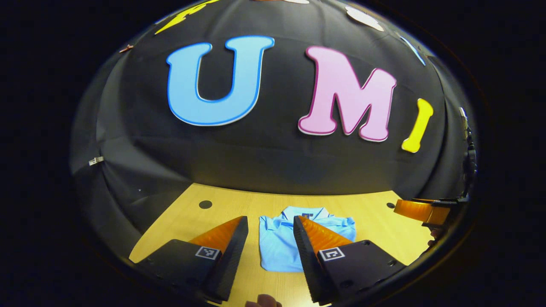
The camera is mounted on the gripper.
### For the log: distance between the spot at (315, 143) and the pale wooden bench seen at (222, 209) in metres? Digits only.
0.411

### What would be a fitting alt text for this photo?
A wide-angle view of a gripper over a light blue garment on a wooden table, with large colourful letters on a dark backdrop.

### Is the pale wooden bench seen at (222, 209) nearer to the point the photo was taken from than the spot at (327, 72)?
no

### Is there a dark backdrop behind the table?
Yes, a dark backdrop hangs behind the table.

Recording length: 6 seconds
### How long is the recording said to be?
The recording is said to be 6 seconds long.

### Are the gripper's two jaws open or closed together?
Open

